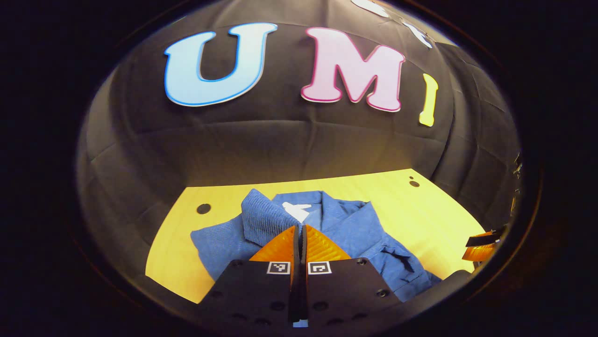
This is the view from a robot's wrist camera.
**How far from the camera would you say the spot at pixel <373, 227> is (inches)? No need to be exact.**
Somewhere near 13in.

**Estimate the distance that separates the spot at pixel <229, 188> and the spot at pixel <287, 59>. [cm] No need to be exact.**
I'd say 52cm.

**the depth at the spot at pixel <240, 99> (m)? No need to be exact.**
Roughly 0.33m.

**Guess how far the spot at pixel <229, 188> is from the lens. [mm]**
Around 514mm.

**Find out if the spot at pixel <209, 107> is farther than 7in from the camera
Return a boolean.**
True

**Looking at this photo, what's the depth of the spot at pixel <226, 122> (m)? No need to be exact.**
Estimated at 0.36m.

